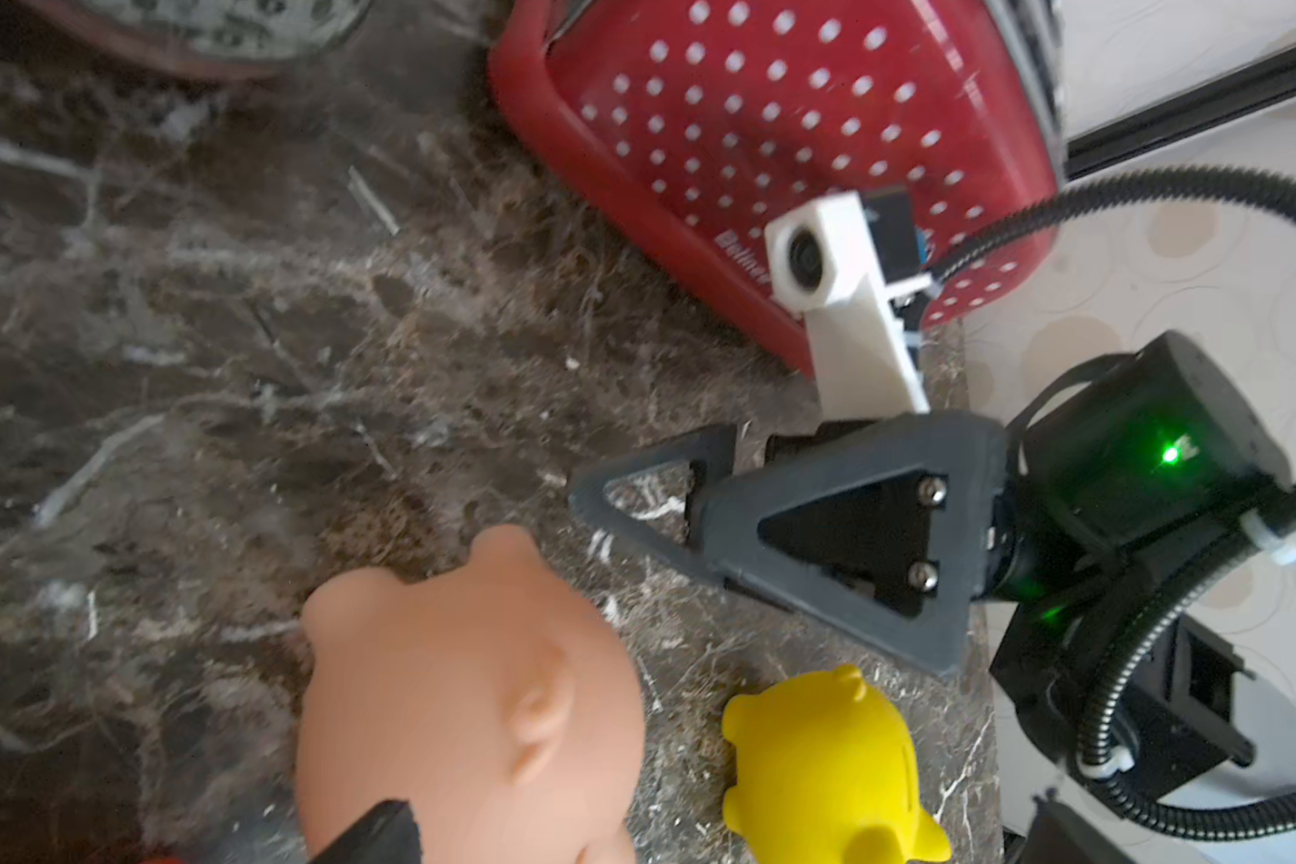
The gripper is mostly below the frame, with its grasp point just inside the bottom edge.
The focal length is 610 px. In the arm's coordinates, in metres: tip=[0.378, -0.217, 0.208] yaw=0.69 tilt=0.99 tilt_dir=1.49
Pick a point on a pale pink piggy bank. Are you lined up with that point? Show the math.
Pale pink piggy bank: pixel (470, 703)
Where the gripper would land, going straight down: (452, 742)
Gap right in the picture ≈ 0.004 m
Gap up in the picture ≈ 0.008 m
Picture right, in the arm's axes = (cos(yaw), sin(yaw)) = (cos(0.69), sin(0.69)) = (0.771, 0.637)
Picture up, in the arm's axes = (-sin(yaw), cos(yaw)) = (-0.637, 0.771)
Move = gap right * picture right + gap up * picture up = 0.004 * (0.771, 0.637) + 0.008 * (-0.637, 0.771) = (-0.002, 0.009) m
Goal = tip + move = (0.378, -0.217) + (-0.002, 0.009) = (0.376, -0.208) m
Length of the move = sqrt((-0.002)^2 + 0.009^2) = 0.009 m
Lined up (within 0.02 m)? 0.009 < 0.02, so yes
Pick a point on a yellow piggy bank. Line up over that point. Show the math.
Yellow piggy bank: pixel (822, 805)
Where the gripper would land, going straight down: (452, 742)
Gap right in the picture ≈ 0.211 m
Gap up in the picture ≈ -0.065 m
Picture right, in the arm's axes = (cos(yaw), sin(yaw)) = (cos(0.69), sin(0.69)) = (0.771, 0.637)
Picture up, in the arm's axes = (-sin(yaw), cos(yaw)) = (-0.637, 0.771)
Move = gap right * picture right + gap up * picture up = 0.211 * (0.771, 0.637) + (-0.065) * (-0.637, 0.771) = (0.204, 0.084) m
Goal = tip + move = (0.378, -0.217) + (0.204, 0.084) = (0.582, -0.133) m
Length of the move = sqrt(0.204^2 + 0.084^2) = 0.221 m
Already lined up (within 0.02 m)? 0.221 >= 0.02, so no
